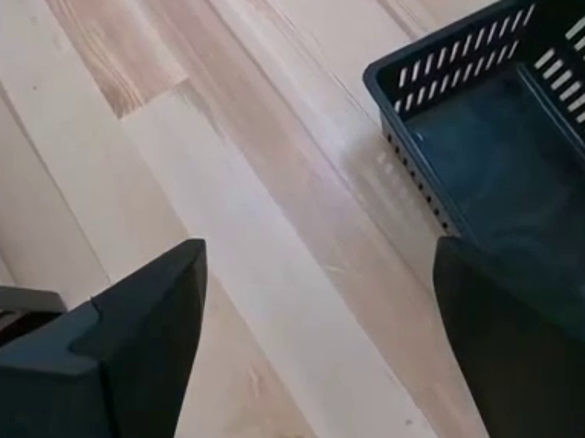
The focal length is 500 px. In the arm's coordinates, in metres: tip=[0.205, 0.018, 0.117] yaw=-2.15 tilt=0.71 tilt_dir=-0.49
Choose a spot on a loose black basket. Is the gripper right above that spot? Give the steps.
Loose black basket: pixel (562, 159)
Where the gripper would land: (325, 308)
Error right in the picture: about 0.120 m
Error up in the picture: about 0.072 m
Picture right, in the arm's axes = (cos(yaw), sin(yaw)) = (cos(-2.15), sin(-2.15)) = (-0.547, -0.837)
Picture up, in the arm's axes = (-sin(yaw), cos(yaw)) = (0.837, -0.547)
Move = error right * picture right + error up * picture up = 0.120 * (-0.547, -0.837) + 0.072 * (0.837, -0.547) = (-0.005, -0.140) m
New position = tip + move = (0.205, 0.018) + (-0.005, -0.140) = (0.200, -0.122) m
Distance to move = sqrt((-0.005)^2 + (-0.140)^2) = 0.140 m
Lined up (within 0.02 m)? 0.140 >= 0.02, so no
